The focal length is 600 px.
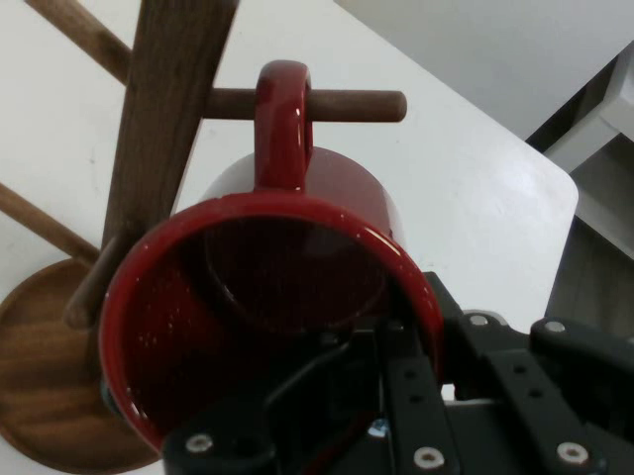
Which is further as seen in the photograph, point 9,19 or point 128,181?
point 9,19

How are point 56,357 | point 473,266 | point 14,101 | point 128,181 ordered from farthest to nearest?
1. point 473,266
2. point 14,101
3. point 56,357
4. point 128,181

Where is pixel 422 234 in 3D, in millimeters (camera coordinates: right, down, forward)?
(104, -3, 591)

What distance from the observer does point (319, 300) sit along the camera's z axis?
0.235 meters

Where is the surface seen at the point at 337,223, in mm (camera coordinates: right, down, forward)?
(5, -3, 143)

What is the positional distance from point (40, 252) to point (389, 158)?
1.172 feet

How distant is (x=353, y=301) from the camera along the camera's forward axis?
0.232m

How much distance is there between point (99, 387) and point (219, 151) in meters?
0.251

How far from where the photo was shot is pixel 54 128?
483 mm

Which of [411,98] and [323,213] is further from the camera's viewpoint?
[411,98]

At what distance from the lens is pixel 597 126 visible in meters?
1.223

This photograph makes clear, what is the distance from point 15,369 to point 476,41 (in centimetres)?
99.6

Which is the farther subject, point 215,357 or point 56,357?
point 56,357

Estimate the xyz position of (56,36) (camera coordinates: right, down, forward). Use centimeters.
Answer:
(-22.8, -17.6, 53.0)

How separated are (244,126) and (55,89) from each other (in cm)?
16.4

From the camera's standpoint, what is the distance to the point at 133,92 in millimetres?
159

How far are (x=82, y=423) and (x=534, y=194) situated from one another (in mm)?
541

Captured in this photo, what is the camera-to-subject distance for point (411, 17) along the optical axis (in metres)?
1.094

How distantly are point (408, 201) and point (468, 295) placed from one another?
0.365ft

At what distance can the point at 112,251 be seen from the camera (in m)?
0.215

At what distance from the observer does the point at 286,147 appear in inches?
6.00

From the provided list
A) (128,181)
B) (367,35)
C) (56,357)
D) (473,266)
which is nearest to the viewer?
(128,181)

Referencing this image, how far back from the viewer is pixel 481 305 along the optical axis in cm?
57.2
